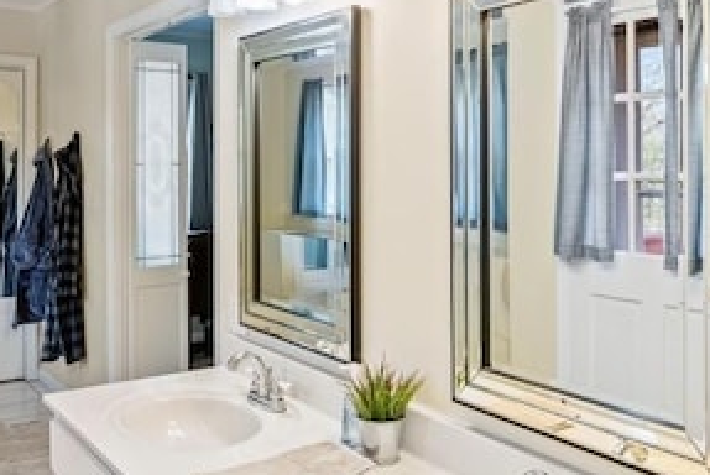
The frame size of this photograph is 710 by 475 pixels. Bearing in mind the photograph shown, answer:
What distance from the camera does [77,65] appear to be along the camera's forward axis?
449cm

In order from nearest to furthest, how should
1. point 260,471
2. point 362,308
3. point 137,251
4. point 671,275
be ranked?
point 671,275, point 260,471, point 362,308, point 137,251

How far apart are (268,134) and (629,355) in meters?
1.23

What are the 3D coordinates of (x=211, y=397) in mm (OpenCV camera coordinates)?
(-373, 414, 2238)

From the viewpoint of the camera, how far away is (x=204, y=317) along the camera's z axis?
17.2 ft

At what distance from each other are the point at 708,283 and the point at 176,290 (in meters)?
3.38

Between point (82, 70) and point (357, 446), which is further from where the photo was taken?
point (82, 70)

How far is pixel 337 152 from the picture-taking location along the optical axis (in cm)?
198

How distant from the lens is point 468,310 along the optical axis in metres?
1.62

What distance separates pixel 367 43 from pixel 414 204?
1.31 feet

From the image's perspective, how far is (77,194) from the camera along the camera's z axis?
14.7 ft

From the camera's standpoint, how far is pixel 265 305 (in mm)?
2318

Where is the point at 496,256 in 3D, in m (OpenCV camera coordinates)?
(0.27, 0.03, 1.56)

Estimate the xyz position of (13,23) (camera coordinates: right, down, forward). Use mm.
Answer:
(-2101, -1326, 5144)

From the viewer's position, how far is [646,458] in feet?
4.24

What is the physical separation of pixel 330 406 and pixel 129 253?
7.46 feet

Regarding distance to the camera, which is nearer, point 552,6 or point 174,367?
point 552,6

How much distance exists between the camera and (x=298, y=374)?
7.18 feet

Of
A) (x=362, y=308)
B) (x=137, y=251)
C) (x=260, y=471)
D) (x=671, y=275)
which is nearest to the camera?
(x=671, y=275)

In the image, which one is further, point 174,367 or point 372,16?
point 174,367

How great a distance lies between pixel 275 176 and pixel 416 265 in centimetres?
62

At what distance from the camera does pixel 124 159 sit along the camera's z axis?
4022mm

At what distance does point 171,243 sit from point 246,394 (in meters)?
2.17
